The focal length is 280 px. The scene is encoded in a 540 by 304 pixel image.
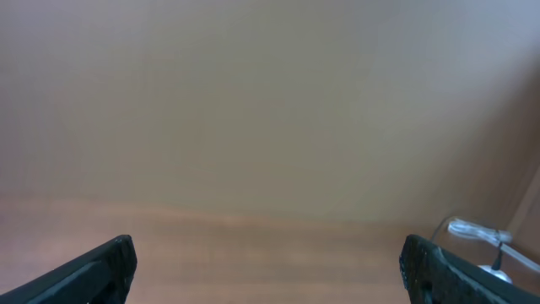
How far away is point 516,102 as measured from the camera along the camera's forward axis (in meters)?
0.775

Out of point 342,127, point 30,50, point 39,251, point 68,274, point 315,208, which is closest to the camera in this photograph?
point 68,274

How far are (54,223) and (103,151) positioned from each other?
16.1cm

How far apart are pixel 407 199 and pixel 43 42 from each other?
93.8cm

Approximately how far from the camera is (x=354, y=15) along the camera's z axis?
601 millimetres

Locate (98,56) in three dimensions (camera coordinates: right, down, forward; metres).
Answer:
(-0.333, -0.186, 0.523)

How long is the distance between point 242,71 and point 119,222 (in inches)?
15.92

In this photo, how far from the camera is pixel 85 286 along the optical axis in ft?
0.230

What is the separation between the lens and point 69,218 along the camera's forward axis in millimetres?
536

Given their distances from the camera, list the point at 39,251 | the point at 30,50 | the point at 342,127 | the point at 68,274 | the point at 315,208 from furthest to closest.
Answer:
the point at 315,208 > the point at 342,127 > the point at 30,50 > the point at 39,251 > the point at 68,274

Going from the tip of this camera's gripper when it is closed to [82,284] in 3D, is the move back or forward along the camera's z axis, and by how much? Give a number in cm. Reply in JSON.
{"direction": "back", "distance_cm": 2.7}

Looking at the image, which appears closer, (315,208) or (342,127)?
(342,127)

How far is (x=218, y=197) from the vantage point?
2.197ft

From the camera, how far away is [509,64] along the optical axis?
728 millimetres

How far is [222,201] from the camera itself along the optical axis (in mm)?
675

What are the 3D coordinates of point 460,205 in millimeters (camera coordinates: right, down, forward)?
(598, 167, 854)

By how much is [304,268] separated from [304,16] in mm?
520

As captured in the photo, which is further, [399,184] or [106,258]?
[399,184]

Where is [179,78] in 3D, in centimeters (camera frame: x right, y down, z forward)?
(-19.0, -15.5, 56.7)

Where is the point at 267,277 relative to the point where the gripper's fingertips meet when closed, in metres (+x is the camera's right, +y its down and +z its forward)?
(-0.006, 0.191, 0.395)

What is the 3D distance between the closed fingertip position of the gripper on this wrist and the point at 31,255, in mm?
519

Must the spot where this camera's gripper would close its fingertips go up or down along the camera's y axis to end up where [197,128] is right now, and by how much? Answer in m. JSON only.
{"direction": "up", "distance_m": 0.087}

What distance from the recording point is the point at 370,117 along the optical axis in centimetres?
69.1

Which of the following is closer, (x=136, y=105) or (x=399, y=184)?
(x=136, y=105)

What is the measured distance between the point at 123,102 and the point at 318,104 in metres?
0.426

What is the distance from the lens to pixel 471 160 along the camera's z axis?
0.805m

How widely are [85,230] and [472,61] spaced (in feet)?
3.190
